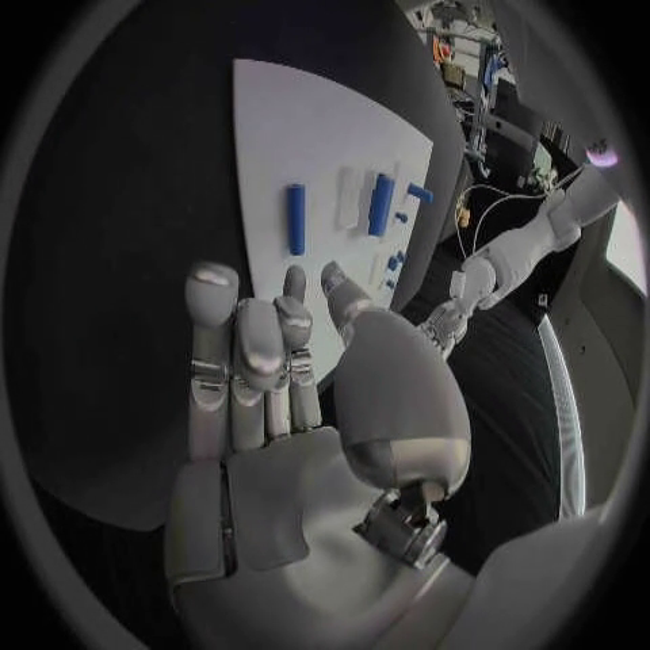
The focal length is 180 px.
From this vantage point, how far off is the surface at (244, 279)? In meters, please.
0.15 m
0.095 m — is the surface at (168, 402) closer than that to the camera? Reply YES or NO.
NO
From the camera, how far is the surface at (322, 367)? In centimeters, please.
36 cm
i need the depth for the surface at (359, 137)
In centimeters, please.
16 cm
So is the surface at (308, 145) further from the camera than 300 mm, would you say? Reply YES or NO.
NO
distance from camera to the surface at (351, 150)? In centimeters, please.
16 cm
